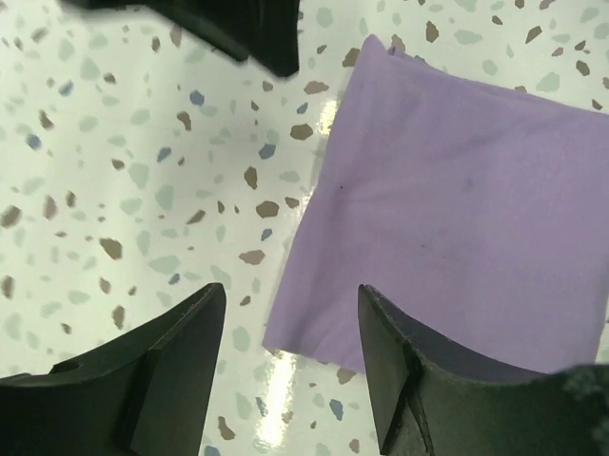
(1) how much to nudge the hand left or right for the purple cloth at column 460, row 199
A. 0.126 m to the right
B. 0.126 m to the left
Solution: A.
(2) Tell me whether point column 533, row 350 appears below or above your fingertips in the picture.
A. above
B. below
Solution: B.
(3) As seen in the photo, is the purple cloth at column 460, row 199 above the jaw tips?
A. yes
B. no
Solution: A.
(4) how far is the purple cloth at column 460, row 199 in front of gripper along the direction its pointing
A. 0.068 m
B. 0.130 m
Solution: B.
